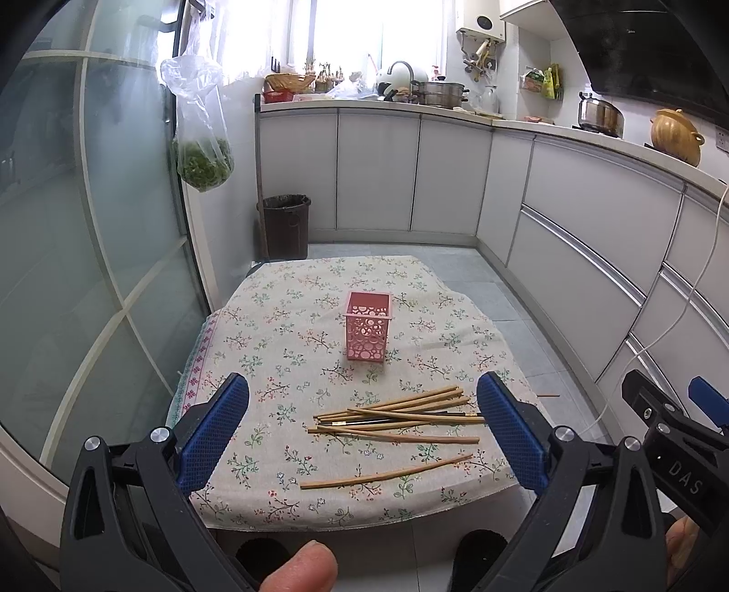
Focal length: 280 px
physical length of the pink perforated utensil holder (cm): 13
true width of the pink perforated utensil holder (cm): 7
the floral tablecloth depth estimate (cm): 58
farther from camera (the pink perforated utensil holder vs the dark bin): dark bin
